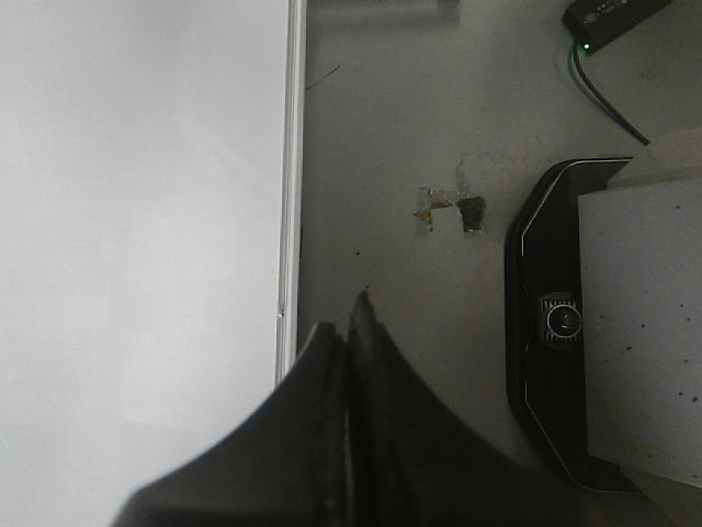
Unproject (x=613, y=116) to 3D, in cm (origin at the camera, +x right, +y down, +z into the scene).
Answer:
(50.0, -23.3, 103.6)

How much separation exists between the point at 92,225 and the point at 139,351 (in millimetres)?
73

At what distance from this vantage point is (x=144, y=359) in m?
0.301

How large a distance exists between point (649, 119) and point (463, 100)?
1.168 ft

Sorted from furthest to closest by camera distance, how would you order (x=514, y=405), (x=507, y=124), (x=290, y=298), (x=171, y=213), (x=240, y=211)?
1. (x=507, y=124)
2. (x=514, y=405)
3. (x=290, y=298)
4. (x=240, y=211)
5. (x=171, y=213)

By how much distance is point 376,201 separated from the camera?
106.7cm

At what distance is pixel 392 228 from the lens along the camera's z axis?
1.057 metres

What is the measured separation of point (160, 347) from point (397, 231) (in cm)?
77.6

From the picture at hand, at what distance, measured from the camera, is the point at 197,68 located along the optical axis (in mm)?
333

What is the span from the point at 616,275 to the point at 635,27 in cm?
59.9

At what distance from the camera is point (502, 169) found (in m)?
1.044

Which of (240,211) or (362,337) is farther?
(240,211)

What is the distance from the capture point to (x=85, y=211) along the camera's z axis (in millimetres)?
283

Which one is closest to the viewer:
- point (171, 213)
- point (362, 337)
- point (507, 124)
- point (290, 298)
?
point (362, 337)

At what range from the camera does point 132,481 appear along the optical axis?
29.2 cm

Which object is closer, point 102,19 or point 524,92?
point 102,19

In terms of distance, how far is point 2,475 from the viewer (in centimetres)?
25.1

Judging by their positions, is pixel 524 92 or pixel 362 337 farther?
pixel 524 92

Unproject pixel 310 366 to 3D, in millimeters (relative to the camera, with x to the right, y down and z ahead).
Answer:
(-7, 22, 92)

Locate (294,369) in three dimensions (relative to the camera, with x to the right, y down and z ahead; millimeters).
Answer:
(-10, 22, 92)

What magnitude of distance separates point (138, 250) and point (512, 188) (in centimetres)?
85.7

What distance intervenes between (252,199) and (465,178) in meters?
0.752

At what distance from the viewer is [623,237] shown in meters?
0.744
